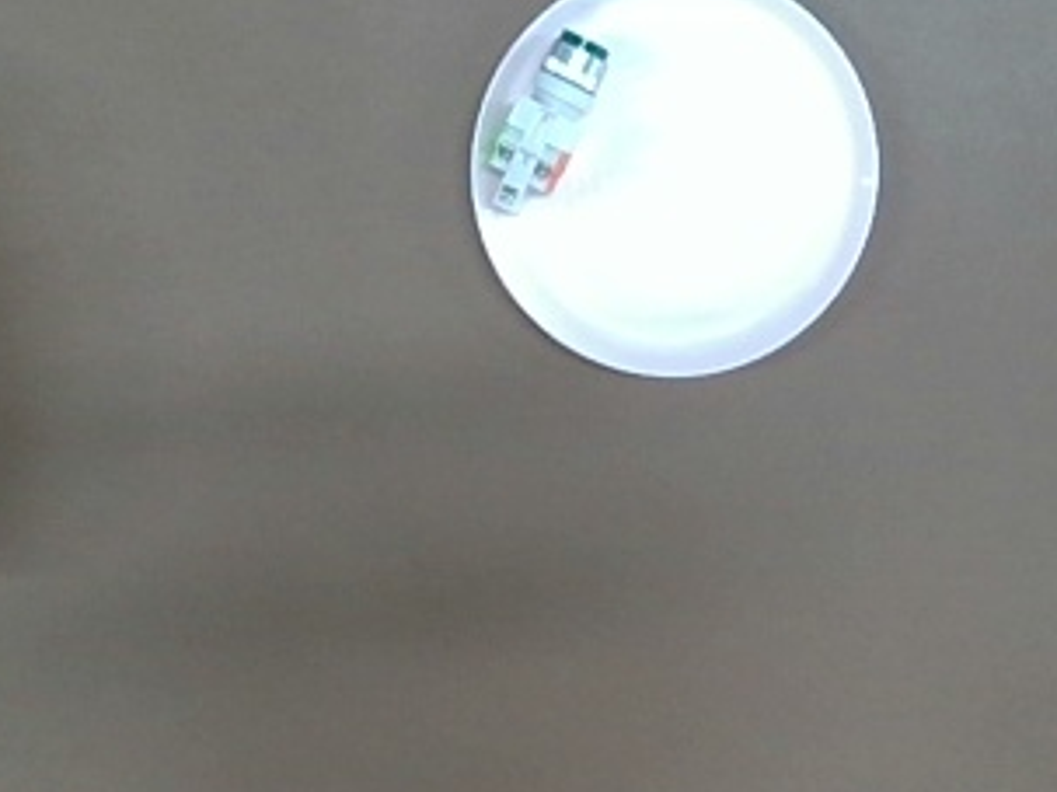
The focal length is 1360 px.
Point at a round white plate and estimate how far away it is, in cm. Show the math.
Pixel: (709, 214)
Endpoints: (469, 170), (877, 170)
Span in pixels = 877 - 469 = 408 px
Real span ~ 18.6 cm
Depth = focal length * real span / span in pixels = 1360 * 18.6 / 408 = 62.0 cm
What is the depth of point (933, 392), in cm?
64.3
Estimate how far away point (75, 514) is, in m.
0.671
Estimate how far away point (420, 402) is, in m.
0.654
